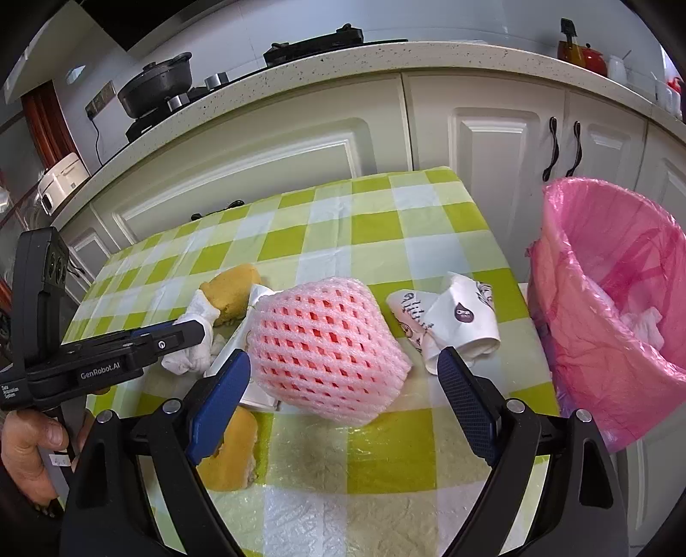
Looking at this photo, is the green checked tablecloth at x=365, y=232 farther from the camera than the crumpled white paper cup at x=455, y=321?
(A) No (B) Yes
B
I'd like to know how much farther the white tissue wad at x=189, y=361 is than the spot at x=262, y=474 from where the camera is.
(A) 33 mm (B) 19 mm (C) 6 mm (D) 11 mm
A
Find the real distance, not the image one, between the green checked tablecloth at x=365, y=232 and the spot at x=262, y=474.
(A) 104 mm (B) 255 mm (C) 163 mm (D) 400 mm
B
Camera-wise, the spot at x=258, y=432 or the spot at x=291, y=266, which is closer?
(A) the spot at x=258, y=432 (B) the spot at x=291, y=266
A
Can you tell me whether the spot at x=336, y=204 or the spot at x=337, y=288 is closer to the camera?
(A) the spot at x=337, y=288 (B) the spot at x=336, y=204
A
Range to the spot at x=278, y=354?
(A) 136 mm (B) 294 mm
A
